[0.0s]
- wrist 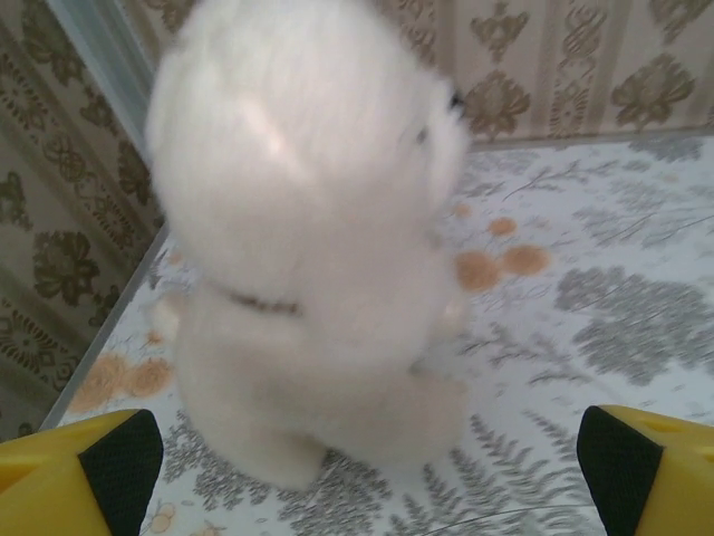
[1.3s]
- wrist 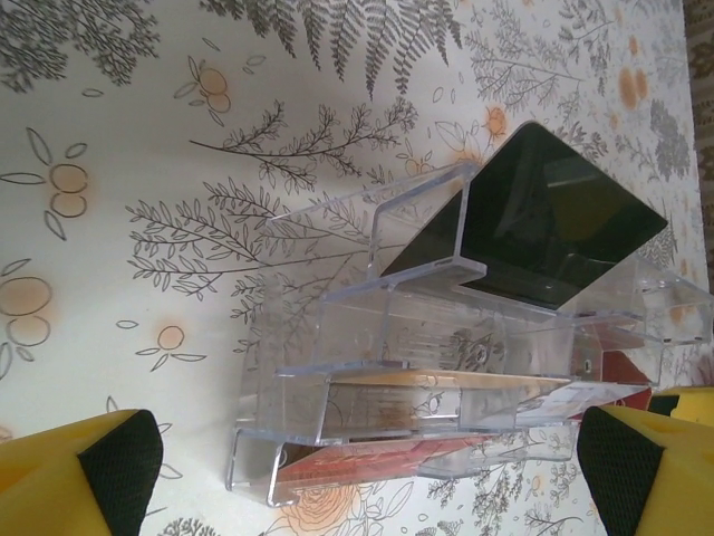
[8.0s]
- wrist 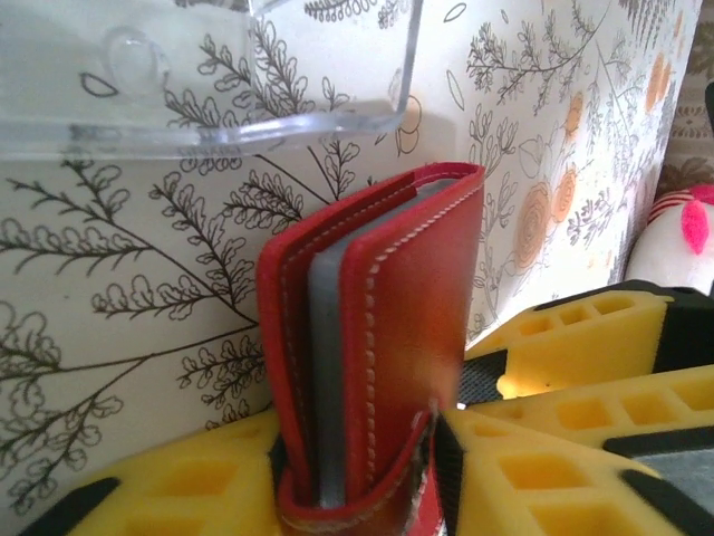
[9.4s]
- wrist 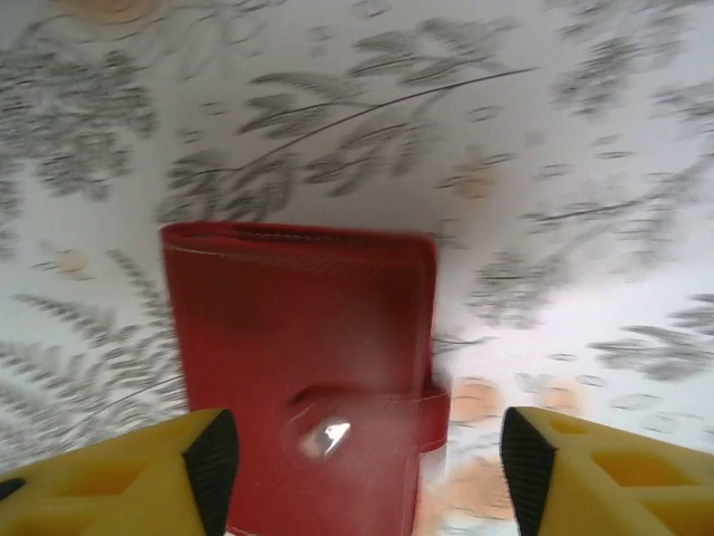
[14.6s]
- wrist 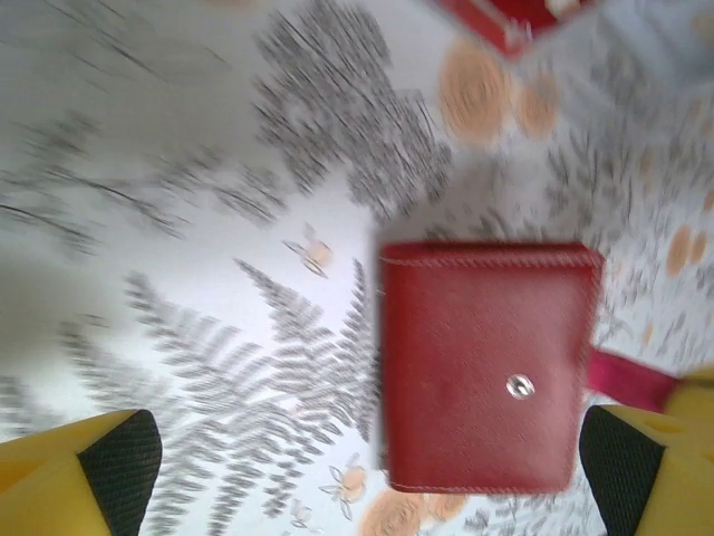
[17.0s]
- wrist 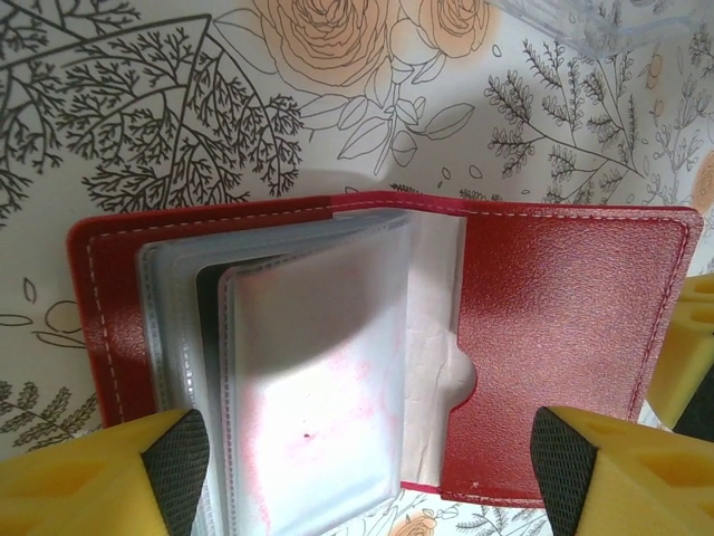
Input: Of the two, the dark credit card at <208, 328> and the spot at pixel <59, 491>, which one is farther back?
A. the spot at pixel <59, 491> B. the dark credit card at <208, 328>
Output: B
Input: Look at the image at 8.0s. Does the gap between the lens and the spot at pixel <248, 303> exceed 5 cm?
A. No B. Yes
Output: B
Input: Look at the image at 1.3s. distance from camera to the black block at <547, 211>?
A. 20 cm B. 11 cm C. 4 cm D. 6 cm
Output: B
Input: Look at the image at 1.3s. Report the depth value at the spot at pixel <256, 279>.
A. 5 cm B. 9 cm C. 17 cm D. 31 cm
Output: C
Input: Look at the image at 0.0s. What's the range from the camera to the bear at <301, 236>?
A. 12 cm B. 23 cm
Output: A
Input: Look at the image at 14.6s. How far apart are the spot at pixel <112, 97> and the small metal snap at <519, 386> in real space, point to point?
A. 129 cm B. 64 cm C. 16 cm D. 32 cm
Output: C
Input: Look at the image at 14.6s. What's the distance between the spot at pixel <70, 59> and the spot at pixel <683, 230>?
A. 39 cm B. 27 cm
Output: A
